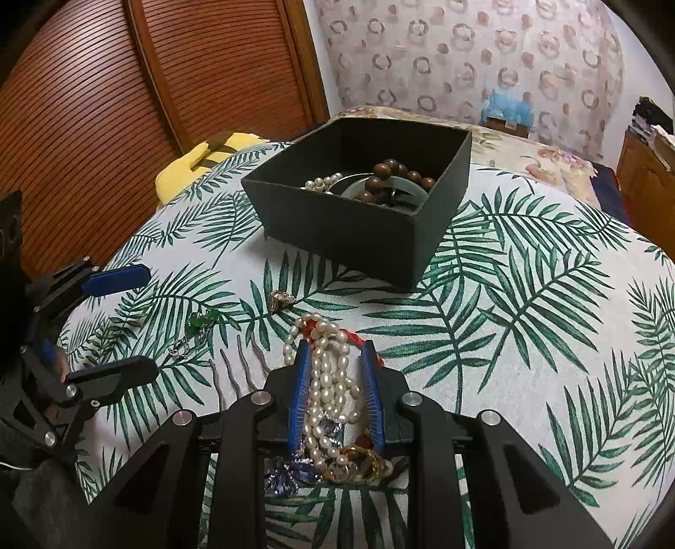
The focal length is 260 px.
Is pixel x=439, y=363 further away from the camera than pixel x=211, y=447?
A. Yes
B. No
-> A
How far does pixel x=180, y=303 sit from pixel x=238, y=314?
A. 28 cm
B. 60 cm
C. 13 cm
D. 6 cm
-> D
Which is further off, pixel x=349, y=339 or pixel x=296, y=369?
A. pixel x=349, y=339
B. pixel x=296, y=369
-> A
